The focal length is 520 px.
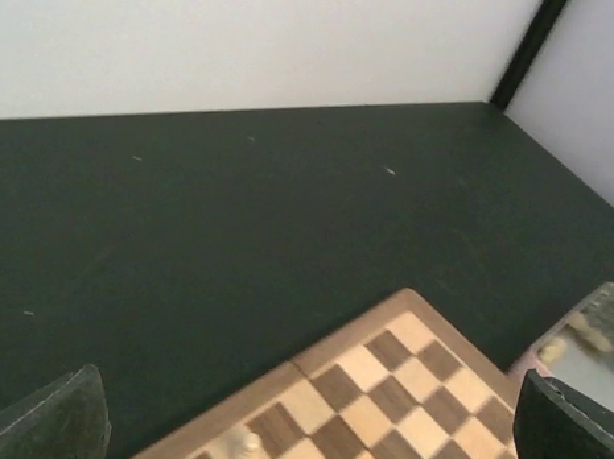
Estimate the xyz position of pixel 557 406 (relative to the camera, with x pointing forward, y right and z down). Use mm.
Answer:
(79, 38, 27)

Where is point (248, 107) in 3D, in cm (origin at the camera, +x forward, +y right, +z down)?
(70.4, -7.9, -16.6)

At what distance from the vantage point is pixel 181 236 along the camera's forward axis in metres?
0.479

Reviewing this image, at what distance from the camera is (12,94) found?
55.7 cm

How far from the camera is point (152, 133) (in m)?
0.580

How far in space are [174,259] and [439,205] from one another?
1.049ft

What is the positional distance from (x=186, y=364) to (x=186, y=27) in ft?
1.282

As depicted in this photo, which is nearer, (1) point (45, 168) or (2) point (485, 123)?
(1) point (45, 168)

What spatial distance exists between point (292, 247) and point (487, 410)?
224 mm

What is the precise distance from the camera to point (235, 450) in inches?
12.61

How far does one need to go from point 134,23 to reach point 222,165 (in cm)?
18.2

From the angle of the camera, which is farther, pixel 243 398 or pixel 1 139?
pixel 1 139

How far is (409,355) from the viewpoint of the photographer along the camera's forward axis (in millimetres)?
411

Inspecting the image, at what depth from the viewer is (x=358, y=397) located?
372 millimetres

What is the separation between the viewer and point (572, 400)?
0.079 m

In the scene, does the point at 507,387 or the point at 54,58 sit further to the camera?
the point at 54,58

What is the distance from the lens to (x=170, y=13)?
1.869 feet
